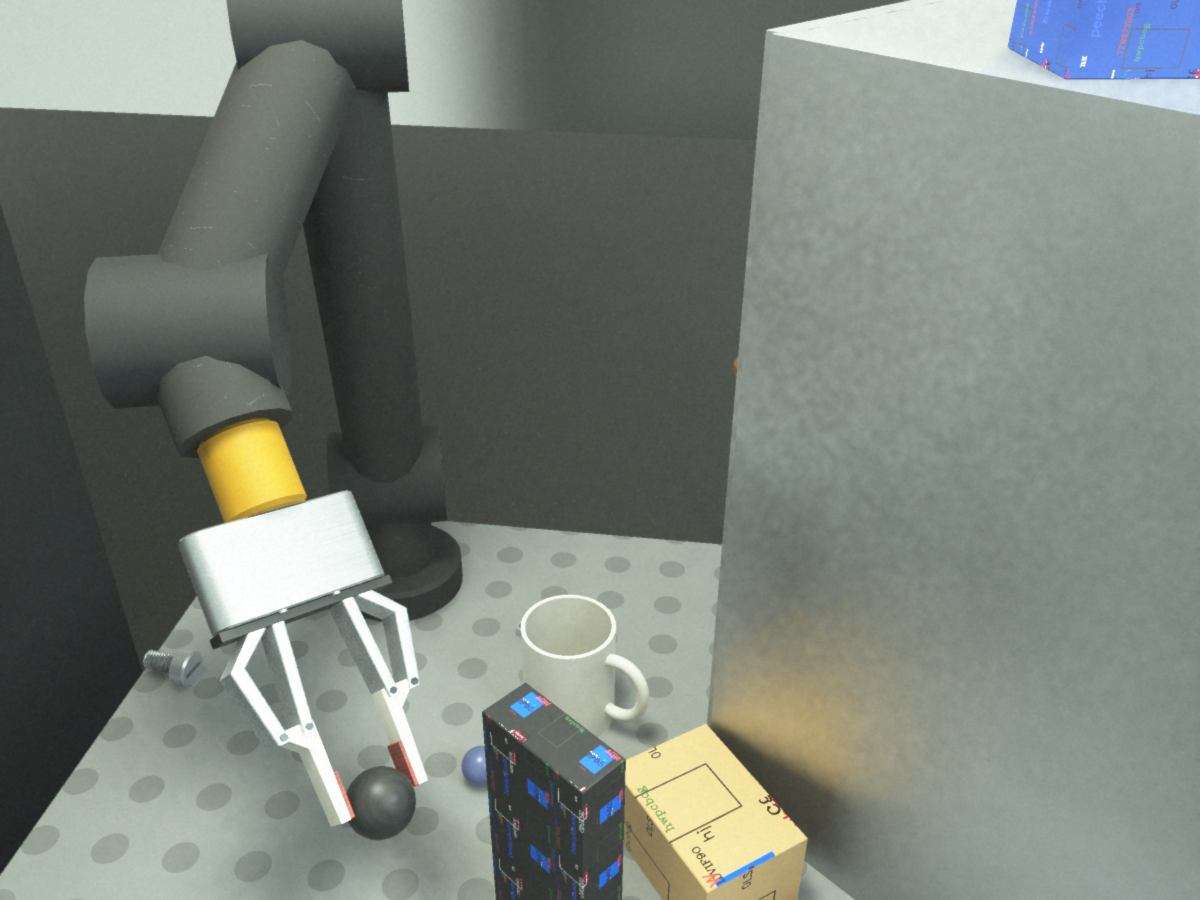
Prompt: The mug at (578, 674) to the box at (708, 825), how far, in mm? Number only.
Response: 160

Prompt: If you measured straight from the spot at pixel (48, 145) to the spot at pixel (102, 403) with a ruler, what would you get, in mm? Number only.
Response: 2664

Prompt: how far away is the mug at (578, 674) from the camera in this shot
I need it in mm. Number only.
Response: 818

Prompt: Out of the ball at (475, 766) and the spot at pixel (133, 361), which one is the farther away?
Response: ball at (475, 766)

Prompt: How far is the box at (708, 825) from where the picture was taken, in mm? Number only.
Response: 711

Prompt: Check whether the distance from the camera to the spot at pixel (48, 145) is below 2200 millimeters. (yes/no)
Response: No

